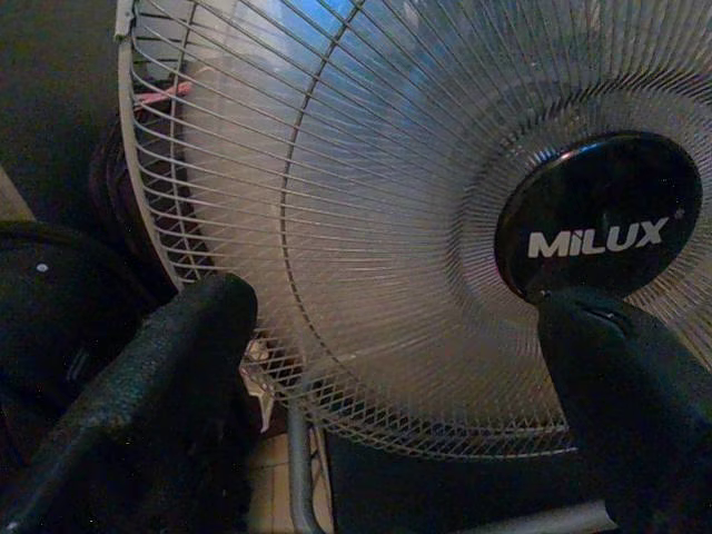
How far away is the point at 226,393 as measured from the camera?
0.09m

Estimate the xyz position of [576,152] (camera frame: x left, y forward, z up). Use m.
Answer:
(-0.083, 0.173, 0.043)

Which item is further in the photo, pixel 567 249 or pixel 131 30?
pixel 567 249

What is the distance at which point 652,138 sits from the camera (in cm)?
17.1

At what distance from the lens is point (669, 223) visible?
0.19 metres

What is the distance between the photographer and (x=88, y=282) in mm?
448

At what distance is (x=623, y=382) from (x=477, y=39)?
12.9 cm

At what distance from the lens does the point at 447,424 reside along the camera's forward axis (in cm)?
29.3

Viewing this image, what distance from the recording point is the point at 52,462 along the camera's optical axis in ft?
0.17

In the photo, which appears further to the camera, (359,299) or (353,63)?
(359,299)

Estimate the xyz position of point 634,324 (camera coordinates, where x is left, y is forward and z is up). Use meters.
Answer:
(-0.046, 0.076, -0.010)

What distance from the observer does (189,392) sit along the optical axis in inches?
2.75

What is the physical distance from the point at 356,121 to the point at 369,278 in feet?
0.25

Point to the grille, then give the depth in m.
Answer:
[366,224], 0.200 m

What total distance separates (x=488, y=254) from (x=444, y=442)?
15.1 centimetres

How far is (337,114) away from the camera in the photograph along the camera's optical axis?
171 mm

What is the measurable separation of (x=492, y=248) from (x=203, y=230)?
0.13m

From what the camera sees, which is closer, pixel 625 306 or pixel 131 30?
pixel 625 306
